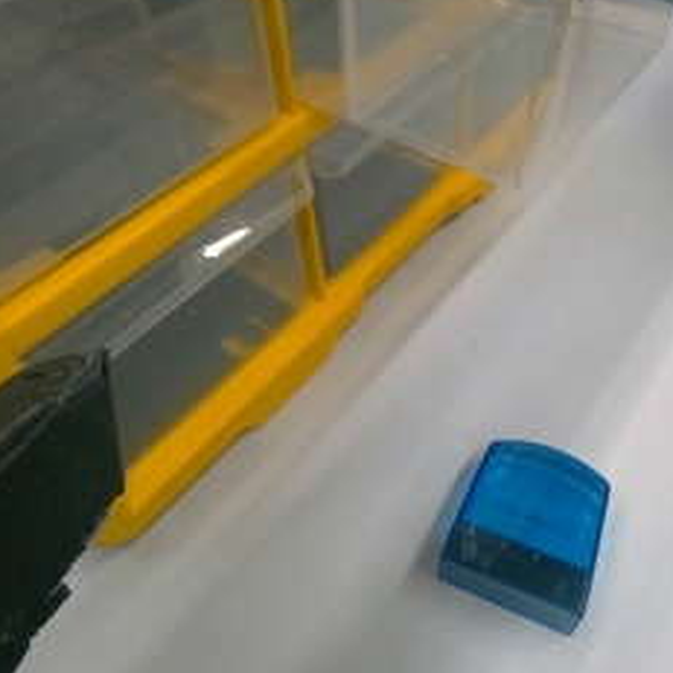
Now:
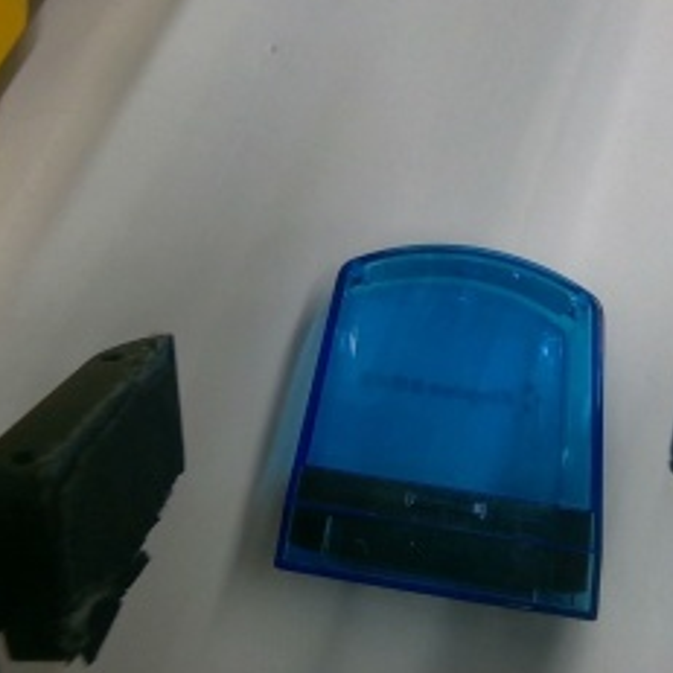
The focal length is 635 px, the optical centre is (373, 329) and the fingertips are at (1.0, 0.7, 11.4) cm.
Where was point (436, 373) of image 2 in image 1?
[526, 500]
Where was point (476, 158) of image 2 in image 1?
[564, 411]
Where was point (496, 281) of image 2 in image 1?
[565, 471]
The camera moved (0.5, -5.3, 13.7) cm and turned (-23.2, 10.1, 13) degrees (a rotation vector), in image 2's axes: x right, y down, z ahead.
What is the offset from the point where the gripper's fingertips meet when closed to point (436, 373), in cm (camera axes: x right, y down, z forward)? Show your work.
In image 1: (526, 500)
Lens distortion: small
Without the rotation = (526, 500) rotated by (23.2, -10.1, -13) degrees = (413, 214)
Parallax in y = 214 - 373 = -159 px
Pixels from centre = 214 - 329 = -115 px
Depth = (focal length · move down - pixels from centre · move ahead) / parallax = (635 · (-5.3) - (-115) · 13.7) / (-159) = (-3365.5 - (-1575.5)) / (-159) = -1790 / (-159) = 11.3 cm
Right of the camera = (x - centre x) · depth / focal length = (436 - 373) · 11.3 / 635 = 1.1 cm
Down from the camera = (y - centre y) · depth / focal length = (373 - 329) · 11.3 / 635 = 0.8 cm
Offset = (right, down, depth) - fingertips = (1.1, 0.8, 11.3) - (1.0, 0.7, 11.4) = (0.1, 0.1, -0.1) cm
Would closing now pinch that exact spot? yes
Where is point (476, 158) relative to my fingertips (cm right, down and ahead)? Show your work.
In image 1: (564, 411)
Lens distortion: small
Without the rotation = (564, 411) rotated by (23.2, -10.1, -13) degrees = (436, 119)
Parallax in x = 436 - 476 = -40 px
Pixels from centre = 436 - 373 = 63 px
Depth = (focal length · move right - pixels from centre · move ahead) / parallax = (635 · 0.5 - 63 · 13.7) / (-40) = (317.5 - 863.1) / (-40) = -545.6 / (-40) = 13.6 cm
Right of the camera = (x - centre x) · depth / focal length = (476 - 373) · 13.6 / 635 = 2.2 cm
Down from the camera = (y - centre y) · depth / focal length = (158 - 329) · 13.6 / 635 = -3.7 cm
Offset = (right, down, depth) - fingertips = (2.2, -3.7, 13.6) - (1.0, 0.7, 11.4) = (1.2, -4.4, 2.2) cm
Would closing now pinch that exact spot? no
